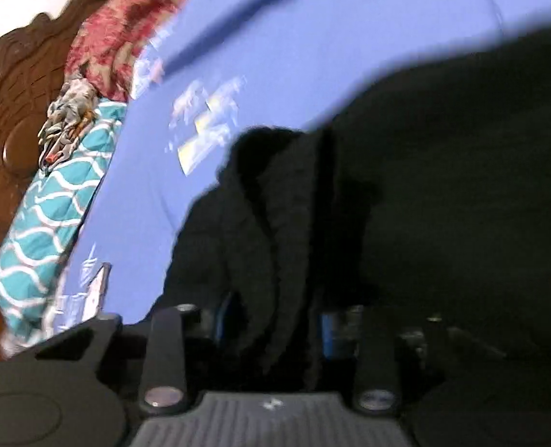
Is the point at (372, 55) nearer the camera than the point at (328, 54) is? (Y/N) Y
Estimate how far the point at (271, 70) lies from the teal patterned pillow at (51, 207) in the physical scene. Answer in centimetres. 53.2 cm
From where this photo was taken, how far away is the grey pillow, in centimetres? grey pillow not visible
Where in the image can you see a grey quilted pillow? not visible
